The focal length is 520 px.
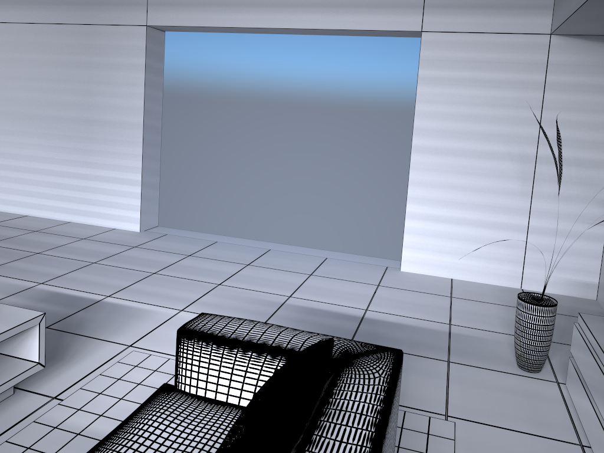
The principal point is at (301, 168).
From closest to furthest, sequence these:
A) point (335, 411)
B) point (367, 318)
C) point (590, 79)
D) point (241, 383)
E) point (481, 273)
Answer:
1. point (335, 411)
2. point (241, 383)
3. point (367, 318)
4. point (590, 79)
5. point (481, 273)

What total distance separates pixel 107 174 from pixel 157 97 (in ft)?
3.34

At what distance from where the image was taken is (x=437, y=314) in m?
3.88

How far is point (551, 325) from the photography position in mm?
2984

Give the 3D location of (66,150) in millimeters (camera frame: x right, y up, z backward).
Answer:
(-2674, 204, -5899)

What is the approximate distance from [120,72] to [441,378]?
4425mm

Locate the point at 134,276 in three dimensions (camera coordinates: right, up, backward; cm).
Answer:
(-138, -89, -428)

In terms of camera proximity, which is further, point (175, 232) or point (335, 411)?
point (175, 232)

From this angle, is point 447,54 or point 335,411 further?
point 447,54

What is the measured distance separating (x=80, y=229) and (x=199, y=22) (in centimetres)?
258

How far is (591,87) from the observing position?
4.33 metres

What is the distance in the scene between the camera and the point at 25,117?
602 cm

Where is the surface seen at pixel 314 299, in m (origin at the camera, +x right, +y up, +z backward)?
(0.10, -1.01, -4.03)

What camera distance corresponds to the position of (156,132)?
5840mm

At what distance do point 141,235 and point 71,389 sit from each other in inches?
122

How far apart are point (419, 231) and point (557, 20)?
2.11m

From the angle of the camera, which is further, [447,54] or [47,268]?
[447,54]

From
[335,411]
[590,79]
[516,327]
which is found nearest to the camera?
[335,411]

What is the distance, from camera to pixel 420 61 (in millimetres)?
4702

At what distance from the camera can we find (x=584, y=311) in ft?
13.7

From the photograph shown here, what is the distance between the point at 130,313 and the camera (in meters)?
3.54

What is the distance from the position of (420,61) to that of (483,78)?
571mm

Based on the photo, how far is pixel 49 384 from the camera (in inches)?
103
